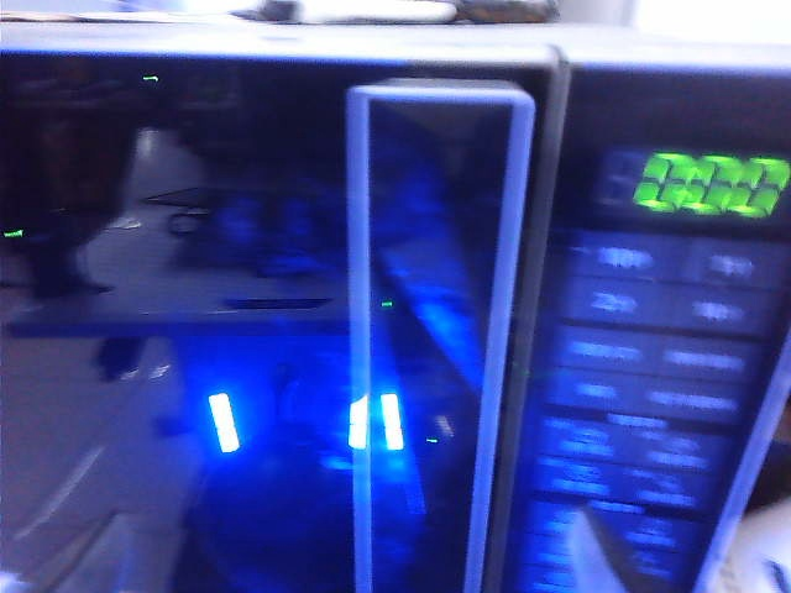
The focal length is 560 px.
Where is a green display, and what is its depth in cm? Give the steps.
Location: (705, 185)
Opposite edges: (710, 215), (713, 153)
Size in the image = √((713 - 710)² + (215 - 153)²) = 62 px
Physical size ≈ 1.6 cm
Distance from the camera = focal length × physical size / size in the image = 560 × 1.6 / 62 = 14.5 cm
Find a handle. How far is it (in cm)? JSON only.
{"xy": [493, 336], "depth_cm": 14.1}
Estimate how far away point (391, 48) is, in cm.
15.2
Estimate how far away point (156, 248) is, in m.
0.185
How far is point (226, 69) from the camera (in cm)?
15.5
